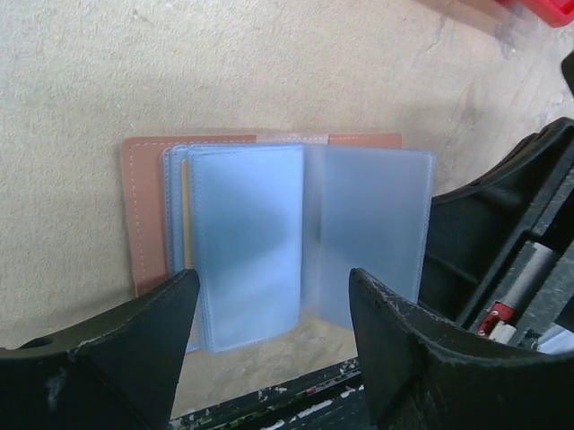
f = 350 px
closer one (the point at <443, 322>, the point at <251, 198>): the point at <443, 322>
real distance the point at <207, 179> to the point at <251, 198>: 0.8 inches
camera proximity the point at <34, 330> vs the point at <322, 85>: the point at <34, 330>
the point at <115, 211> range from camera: 5.5 inches
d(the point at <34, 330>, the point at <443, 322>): 5.7 inches
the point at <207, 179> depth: 5.4 inches
